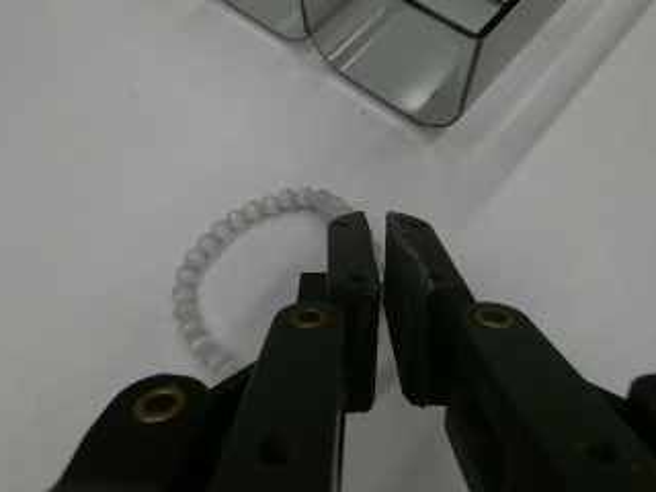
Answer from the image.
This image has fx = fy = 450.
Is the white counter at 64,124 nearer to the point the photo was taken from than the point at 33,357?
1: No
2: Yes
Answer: 1: No
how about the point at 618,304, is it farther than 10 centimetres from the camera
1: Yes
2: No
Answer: 1: Yes
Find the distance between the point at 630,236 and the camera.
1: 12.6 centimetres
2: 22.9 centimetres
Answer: 1: 12.6 centimetres
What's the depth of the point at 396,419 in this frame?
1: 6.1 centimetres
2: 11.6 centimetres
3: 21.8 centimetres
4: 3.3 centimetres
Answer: 2: 11.6 centimetres
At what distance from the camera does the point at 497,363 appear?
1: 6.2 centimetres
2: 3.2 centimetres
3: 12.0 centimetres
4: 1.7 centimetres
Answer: 1: 6.2 centimetres
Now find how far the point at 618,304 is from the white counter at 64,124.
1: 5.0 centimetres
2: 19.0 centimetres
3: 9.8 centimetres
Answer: 2: 19.0 centimetres
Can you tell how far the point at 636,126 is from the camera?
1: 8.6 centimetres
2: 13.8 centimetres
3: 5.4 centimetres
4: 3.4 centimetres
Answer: 2: 13.8 centimetres
